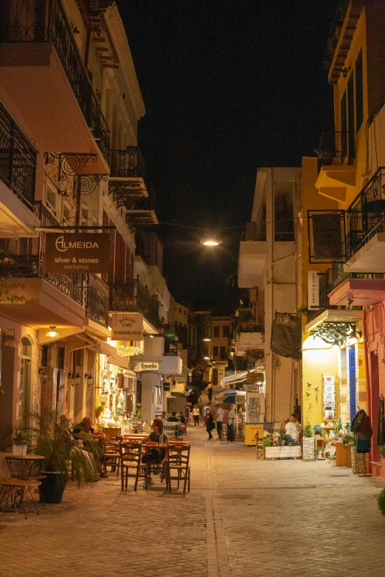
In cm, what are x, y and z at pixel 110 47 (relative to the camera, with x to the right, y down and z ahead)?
(-248, -729, 2244)

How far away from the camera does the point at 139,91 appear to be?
3019cm

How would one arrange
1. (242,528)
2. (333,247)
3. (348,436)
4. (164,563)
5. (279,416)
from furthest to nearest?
(279,416), (348,436), (333,247), (242,528), (164,563)

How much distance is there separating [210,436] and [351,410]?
1581 cm

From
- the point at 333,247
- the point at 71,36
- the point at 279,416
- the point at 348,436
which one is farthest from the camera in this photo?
the point at 279,416

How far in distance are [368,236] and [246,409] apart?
1883 cm

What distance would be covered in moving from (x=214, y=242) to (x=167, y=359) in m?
15.5

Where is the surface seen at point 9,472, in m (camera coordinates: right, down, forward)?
(-3.24, 3.26, 13.12)

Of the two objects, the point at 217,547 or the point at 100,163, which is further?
the point at 100,163

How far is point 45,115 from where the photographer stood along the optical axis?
44.9 ft

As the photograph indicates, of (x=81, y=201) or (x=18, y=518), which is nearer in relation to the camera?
(x=18, y=518)

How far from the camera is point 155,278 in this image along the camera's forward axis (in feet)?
138

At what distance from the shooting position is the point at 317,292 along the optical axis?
2252cm

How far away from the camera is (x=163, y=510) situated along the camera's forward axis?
40.5 ft

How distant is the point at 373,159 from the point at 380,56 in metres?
2.42

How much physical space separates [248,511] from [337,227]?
673 cm

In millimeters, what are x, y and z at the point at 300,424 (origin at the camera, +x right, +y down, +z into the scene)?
(3716, 4693, 25547)

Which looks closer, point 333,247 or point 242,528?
point 242,528

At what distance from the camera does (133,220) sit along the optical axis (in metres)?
30.2

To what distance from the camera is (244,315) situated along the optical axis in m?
43.5

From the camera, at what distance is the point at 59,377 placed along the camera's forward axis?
1945 centimetres

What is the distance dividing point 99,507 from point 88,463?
2.72ft

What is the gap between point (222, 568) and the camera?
8125 millimetres
